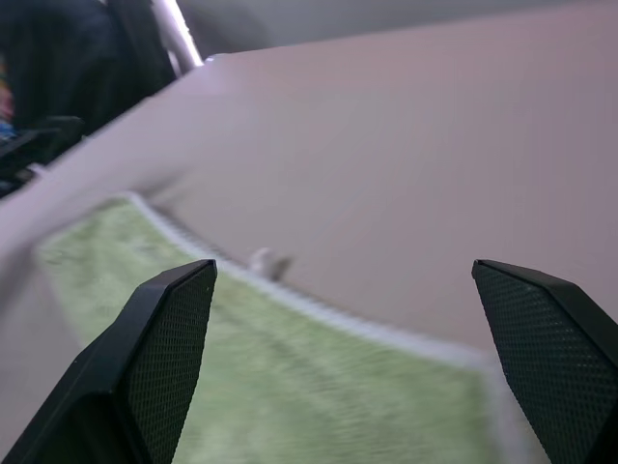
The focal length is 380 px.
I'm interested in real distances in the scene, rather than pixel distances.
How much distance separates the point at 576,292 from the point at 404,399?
0.12m

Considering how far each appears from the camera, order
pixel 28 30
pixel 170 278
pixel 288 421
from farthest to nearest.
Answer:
pixel 28 30 > pixel 288 421 > pixel 170 278

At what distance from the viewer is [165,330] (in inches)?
2.75

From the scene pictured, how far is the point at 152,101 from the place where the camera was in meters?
0.78

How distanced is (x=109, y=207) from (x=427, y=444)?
41.9 centimetres

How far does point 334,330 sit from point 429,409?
6.6cm

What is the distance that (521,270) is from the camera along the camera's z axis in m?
0.09

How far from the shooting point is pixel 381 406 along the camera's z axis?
0.17 metres

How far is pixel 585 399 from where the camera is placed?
0.06 meters

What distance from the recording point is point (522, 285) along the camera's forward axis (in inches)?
3.17

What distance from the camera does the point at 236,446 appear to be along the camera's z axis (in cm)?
18.4

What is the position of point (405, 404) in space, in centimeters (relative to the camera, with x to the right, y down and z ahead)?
(4.5, 7.8, 17.2)

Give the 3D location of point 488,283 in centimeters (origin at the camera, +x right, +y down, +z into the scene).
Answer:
(4.7, 1.3, 9.7)

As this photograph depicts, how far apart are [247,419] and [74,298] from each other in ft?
0.74

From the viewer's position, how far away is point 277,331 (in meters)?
0.23

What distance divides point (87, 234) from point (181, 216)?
0.12 metres

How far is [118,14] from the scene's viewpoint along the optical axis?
0.89 m

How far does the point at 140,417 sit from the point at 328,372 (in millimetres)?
148

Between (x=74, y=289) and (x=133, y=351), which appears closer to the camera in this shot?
(x=133, y=351)

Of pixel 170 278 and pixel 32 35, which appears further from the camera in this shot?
pixel 32 35

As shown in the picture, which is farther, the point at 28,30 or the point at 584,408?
the point at 28,30

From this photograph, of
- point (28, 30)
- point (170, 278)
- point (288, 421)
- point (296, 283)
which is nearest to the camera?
point (170, 278)

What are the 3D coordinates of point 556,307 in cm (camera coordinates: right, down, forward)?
(4.7, 1.4, 7.0)
